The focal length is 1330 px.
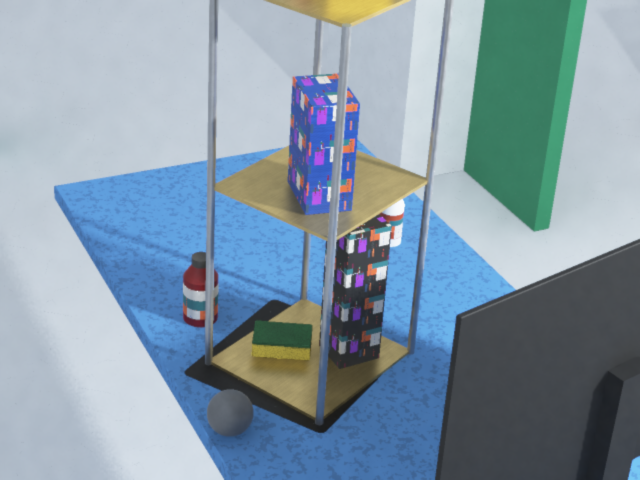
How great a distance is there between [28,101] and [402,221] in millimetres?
2715

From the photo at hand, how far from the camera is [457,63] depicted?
425.0 cm

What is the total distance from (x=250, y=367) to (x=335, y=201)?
1.325 feet

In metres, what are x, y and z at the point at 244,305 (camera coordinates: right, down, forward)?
(-0.124, 0.108, 2.191)

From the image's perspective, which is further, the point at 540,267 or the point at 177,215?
the point at 540,267

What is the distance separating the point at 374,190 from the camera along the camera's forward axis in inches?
74.95

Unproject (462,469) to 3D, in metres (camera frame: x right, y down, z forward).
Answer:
(0.162, 0.261, 1.513)

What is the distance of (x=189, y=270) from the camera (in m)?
2.10

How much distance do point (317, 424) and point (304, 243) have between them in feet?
1.11

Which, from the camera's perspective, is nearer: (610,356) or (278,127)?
(610,356)

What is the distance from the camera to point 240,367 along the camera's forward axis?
2036 mm

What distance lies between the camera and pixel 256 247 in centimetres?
234.8

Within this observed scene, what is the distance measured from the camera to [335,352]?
2.04m

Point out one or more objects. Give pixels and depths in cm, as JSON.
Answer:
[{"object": "ball", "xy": [230, 413], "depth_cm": 186.3}]

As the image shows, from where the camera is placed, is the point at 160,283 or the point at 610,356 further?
the point at 160,283

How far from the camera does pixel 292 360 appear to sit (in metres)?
2.06

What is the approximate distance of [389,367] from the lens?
6.764 ft

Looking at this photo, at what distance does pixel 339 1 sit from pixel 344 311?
509 mm
